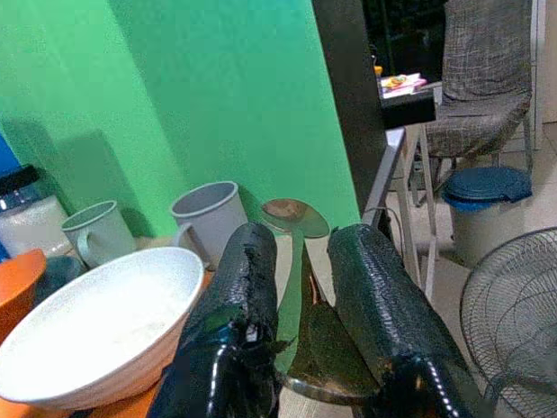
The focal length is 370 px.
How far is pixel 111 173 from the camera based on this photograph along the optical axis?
52.9 cm

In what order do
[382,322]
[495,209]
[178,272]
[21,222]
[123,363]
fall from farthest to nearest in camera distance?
[495,209] → [21,222] → [178,272] → [123,363] → [382,322]

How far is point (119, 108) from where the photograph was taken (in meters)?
0.46

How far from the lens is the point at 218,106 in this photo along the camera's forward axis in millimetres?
392

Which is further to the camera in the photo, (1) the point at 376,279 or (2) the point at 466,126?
(2) the point at 466,126

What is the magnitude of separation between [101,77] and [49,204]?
0.842 feet

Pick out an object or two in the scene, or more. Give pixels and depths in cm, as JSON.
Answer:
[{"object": "metal spoon", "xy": [294, 217], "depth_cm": 13.4}]

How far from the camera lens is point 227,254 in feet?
0.26

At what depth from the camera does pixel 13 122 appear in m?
0.59

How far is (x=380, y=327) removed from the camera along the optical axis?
63 mm

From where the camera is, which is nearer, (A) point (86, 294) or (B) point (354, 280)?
(B) point (354, 280)

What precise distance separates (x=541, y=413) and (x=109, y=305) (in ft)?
2.79

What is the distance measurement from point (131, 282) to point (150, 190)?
7.88 inches

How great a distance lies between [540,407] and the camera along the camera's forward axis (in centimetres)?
73.9

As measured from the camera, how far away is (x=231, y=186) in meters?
0.42

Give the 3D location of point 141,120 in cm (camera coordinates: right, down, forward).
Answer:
(-17.2, -11.1, 45.5)

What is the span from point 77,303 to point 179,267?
10.2 centimetres

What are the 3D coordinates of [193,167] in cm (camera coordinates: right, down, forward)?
(-10.4, -5.2, 44.9)
